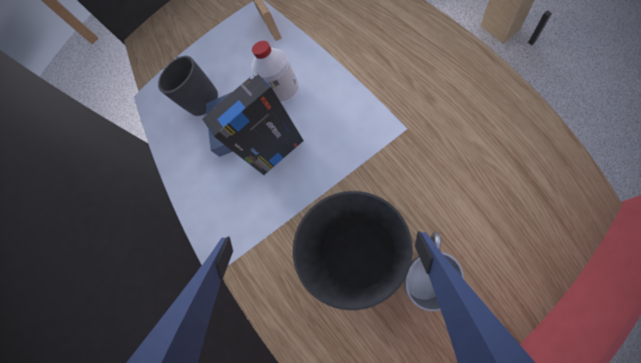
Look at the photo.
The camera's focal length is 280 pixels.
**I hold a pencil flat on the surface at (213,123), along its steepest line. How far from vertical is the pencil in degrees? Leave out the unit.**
90

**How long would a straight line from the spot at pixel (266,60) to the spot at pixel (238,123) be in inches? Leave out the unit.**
5.7

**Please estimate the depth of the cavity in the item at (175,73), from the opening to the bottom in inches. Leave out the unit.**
4.1

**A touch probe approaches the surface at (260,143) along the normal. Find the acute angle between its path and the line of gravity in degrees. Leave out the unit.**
90

